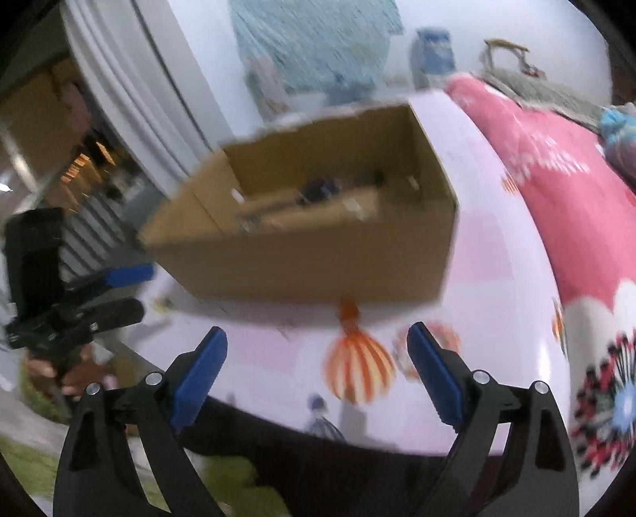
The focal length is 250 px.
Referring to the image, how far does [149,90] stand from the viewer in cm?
103.6

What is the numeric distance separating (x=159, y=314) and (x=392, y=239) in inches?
13.16

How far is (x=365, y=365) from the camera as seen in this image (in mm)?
188

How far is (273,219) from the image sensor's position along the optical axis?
1.140 feet

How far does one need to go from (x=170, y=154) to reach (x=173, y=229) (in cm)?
134.0

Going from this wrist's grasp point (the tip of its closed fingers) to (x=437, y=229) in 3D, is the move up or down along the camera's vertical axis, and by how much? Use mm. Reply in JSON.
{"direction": "up", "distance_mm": 55}

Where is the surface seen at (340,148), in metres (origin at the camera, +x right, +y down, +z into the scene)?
(0.035, -0.159, 0.314)

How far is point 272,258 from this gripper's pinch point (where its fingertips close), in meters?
0.068

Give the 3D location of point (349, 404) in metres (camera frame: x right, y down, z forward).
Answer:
(0.027, 0.113, 0.171)

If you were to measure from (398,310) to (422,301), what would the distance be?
0.025 m

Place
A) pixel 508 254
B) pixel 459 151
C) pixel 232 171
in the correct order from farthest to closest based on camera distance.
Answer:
pixel 232 171 > pixel 459 151 > pixel 508 254

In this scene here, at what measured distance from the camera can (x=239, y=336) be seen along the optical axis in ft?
0.801

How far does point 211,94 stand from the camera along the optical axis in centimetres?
133.1

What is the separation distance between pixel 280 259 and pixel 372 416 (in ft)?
0.461

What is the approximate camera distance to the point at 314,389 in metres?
0.188

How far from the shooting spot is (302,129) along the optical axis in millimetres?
300

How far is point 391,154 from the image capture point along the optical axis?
0.302 m

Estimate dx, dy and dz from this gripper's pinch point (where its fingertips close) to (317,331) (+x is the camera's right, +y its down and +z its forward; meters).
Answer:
(0.001, 0.028, 0.093)

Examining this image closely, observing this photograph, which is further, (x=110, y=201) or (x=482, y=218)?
(x=110, y=201)

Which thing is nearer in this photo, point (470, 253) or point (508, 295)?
point (508, 295)

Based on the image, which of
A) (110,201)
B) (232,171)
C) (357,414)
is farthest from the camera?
(110,201)

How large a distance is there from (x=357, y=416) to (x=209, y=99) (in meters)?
1.939

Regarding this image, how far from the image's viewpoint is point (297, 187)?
1.250 ft

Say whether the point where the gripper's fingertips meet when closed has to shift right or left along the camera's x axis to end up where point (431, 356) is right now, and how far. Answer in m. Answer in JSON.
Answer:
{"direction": "right", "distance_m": 0.045}

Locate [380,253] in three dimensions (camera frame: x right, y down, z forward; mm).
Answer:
(41, -6, 149)

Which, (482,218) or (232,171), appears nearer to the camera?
(482,218)

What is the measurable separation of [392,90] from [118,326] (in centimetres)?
217.5
